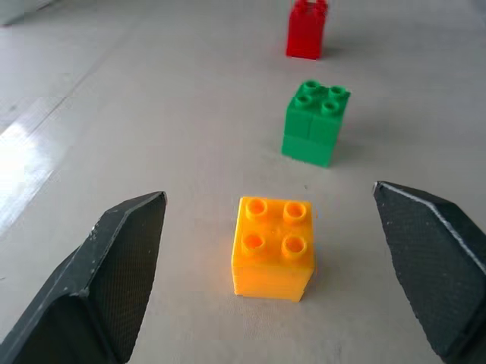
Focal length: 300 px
Taking its longest dimension, the yellow-orange cube at column 272, row 247 measures about 0.04 m.
The camera depth at the red cube at column 305, row 29 is 0.25 m.
The physical width of the yellow-orange cube at column 272, row 247 comes out to 0.03 m.
Measured in 3D, the distance from the yellow-orange cube at column 272, row 247 to the green cube at column 315, row 123 is 0.09 m.
From the camera's viewpoint, the farther of the yellow-orange cube at column 272, row 247 and the green cube at column 315, row 123 is the green cube.
